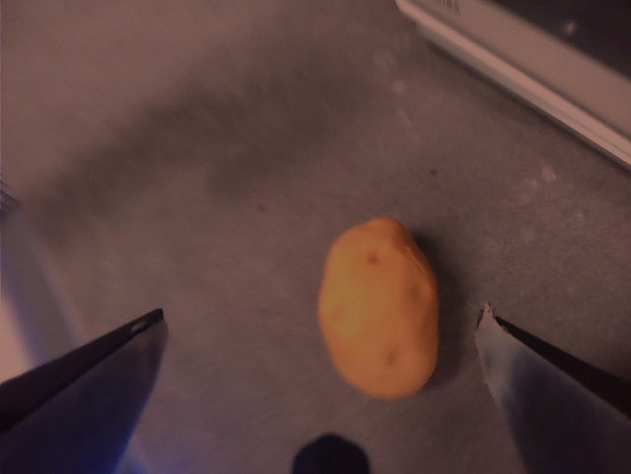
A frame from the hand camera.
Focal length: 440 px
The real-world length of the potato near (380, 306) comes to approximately 92 mm.
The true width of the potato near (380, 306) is 62 mm.
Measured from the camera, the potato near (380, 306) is 212 mm away.
